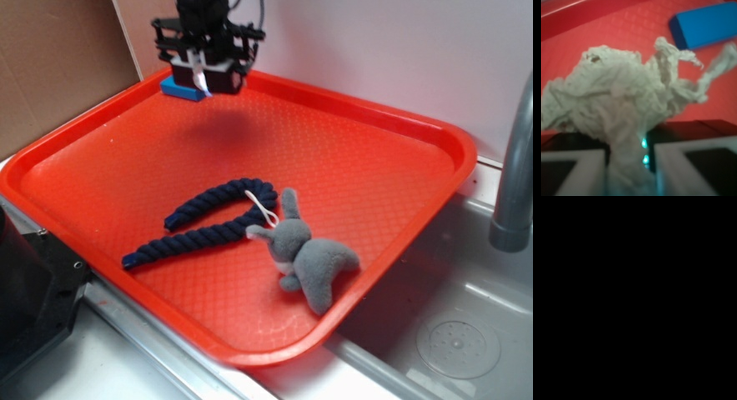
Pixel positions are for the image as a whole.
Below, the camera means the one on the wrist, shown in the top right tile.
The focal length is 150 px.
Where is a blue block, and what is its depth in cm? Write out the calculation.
Position in the image: (709, 23)
Edge pixels: (703, 7), (713, 43)
Apparent size = √((713 - 703)² + (43 - 7)²) = 37 px
Actual size ≈ 2.9 cm
Distance from the camera = focal length × actual size / apparent size = 150 × 2.9 / 37 = 11.8 cm
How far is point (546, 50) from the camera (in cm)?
10.8
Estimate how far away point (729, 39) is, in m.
0.13
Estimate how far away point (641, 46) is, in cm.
11.8
